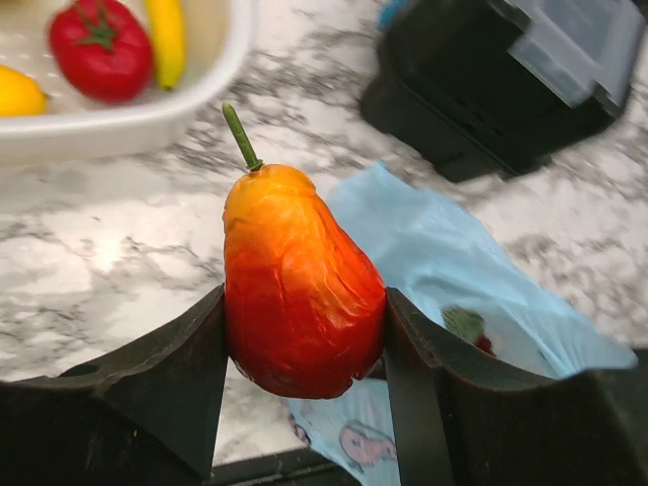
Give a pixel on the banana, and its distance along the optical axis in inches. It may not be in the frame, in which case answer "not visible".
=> (168,35), 14 inches
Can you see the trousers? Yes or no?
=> no
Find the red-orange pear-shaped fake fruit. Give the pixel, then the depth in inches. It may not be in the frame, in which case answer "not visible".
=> (293,243), 5 inches
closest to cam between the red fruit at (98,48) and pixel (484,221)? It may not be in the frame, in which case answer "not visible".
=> red fruit at (98,48)
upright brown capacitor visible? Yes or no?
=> no
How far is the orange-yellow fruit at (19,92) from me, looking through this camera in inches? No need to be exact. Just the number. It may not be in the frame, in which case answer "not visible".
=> 12
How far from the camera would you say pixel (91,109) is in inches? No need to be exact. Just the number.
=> 14
